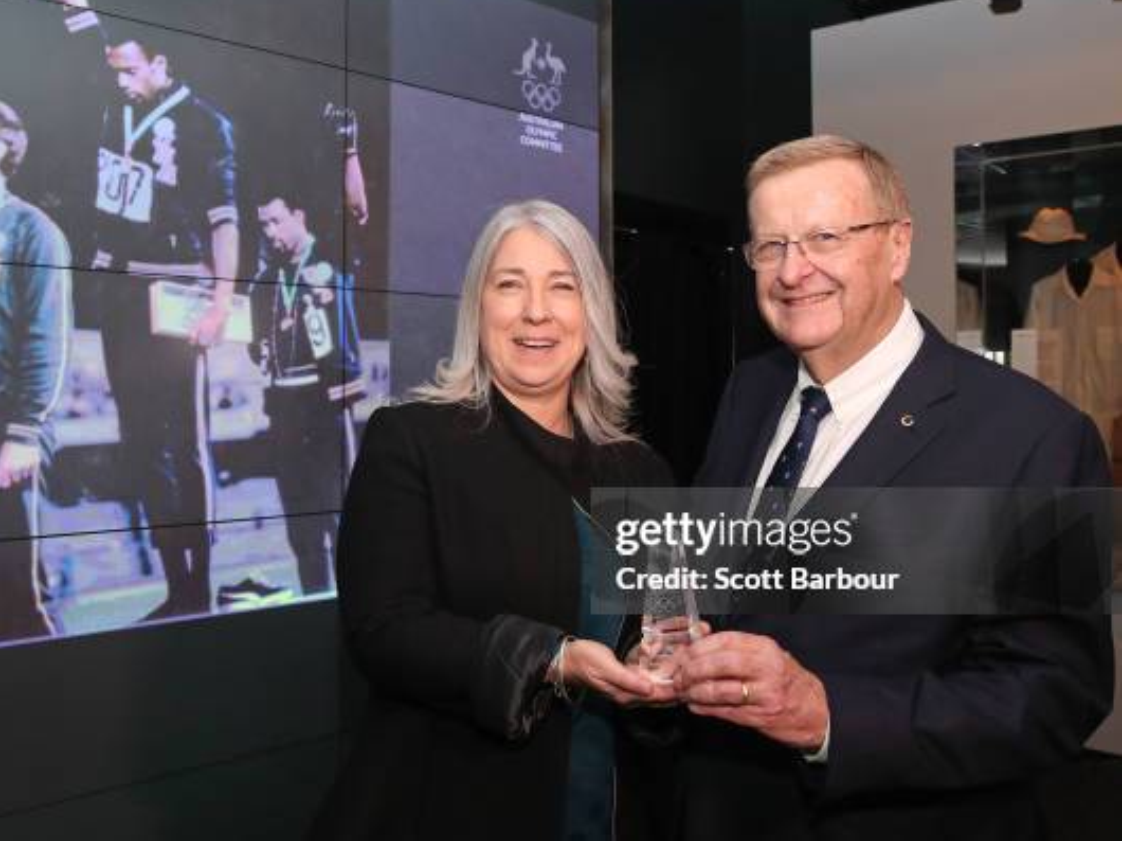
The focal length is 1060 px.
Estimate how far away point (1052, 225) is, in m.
4.969
